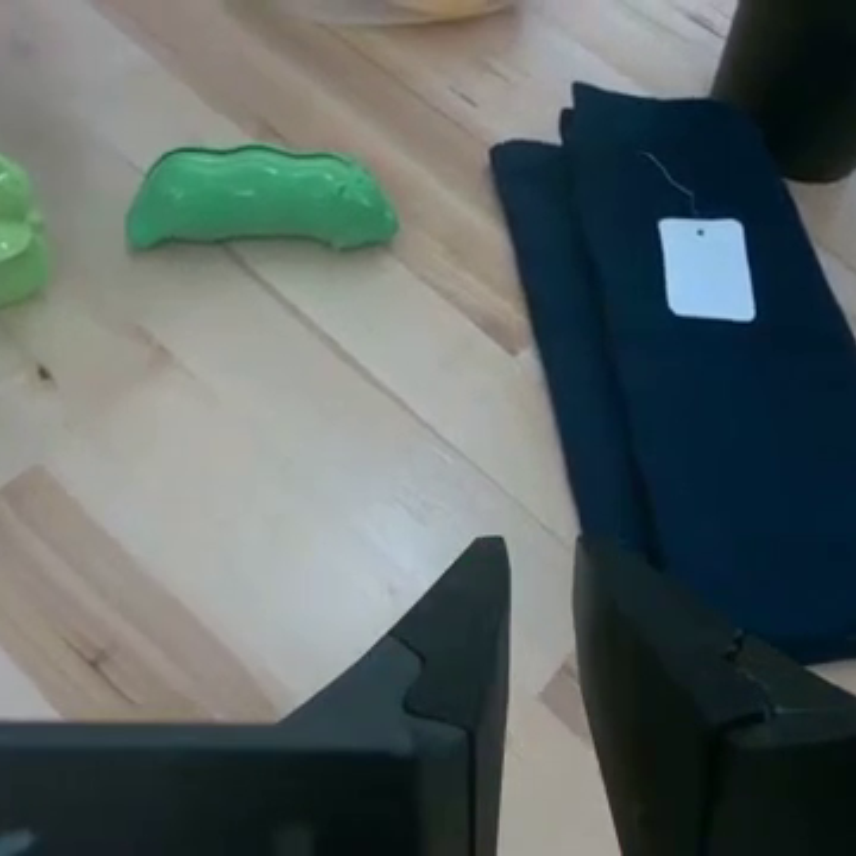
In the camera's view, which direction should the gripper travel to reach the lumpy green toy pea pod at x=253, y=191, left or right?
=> left
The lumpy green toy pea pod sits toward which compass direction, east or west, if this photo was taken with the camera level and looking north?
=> west
